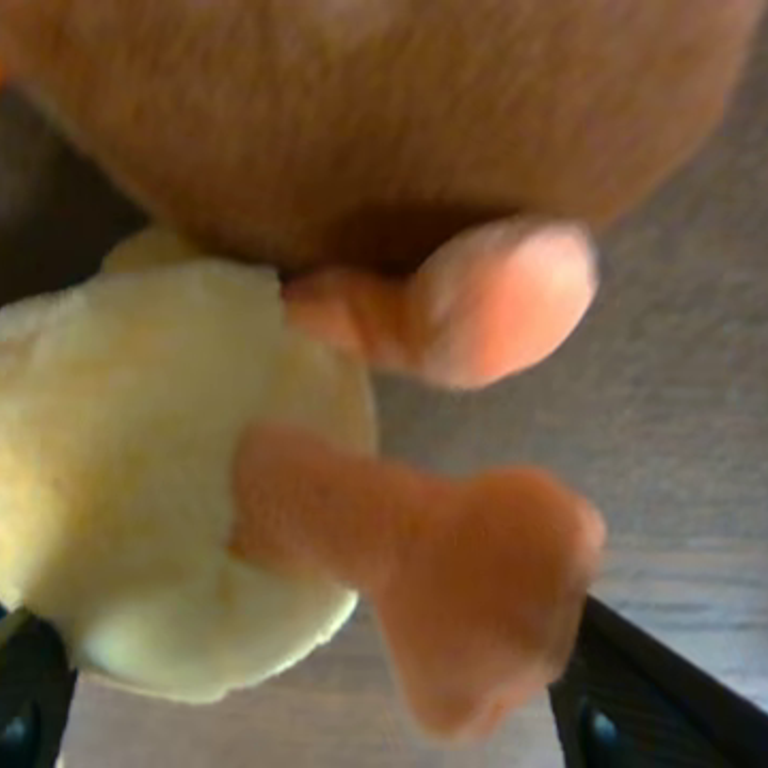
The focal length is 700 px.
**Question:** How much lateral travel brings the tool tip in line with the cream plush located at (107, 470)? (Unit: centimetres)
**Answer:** left: 2.9

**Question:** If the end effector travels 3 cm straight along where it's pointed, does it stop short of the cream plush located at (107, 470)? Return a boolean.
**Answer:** false

